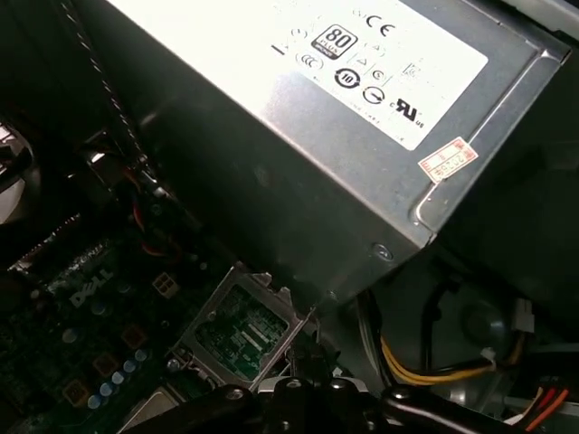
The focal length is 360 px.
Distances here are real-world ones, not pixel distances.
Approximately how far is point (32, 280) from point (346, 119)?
20.6cm

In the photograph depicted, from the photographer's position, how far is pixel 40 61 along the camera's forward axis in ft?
0.473

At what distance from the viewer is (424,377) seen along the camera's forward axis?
0.161 m

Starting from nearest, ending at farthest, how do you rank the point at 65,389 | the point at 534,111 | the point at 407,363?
the point at 534,111 → the point at 65,389 → the point at 407,363

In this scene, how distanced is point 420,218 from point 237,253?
0.158 m

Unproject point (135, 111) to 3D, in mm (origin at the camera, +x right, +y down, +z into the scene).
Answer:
(-69, -50, 160)

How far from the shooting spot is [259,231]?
0.157m

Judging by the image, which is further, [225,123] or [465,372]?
[465,372]

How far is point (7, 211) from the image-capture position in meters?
0.153

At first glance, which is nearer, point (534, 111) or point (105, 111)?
point (534, 111)

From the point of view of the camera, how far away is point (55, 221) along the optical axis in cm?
16.3

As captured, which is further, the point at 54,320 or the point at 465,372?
the point at 54,320

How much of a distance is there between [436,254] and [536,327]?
0.073m

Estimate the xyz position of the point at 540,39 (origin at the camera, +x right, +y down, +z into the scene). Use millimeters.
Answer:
(74, -54, 105)

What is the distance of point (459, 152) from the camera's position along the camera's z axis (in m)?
0.088

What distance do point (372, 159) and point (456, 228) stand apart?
0.160 m

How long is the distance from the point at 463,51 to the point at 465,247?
15.5 cm

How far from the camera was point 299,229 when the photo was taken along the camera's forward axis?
12.1cm

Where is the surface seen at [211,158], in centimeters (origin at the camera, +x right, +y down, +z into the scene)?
(-2.9, -2.3, 13.3)

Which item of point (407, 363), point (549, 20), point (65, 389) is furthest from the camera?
point (407, 363)

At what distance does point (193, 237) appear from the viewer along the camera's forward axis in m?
0.225

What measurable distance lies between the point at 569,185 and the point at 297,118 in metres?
0.131

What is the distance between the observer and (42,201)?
15.3 cm
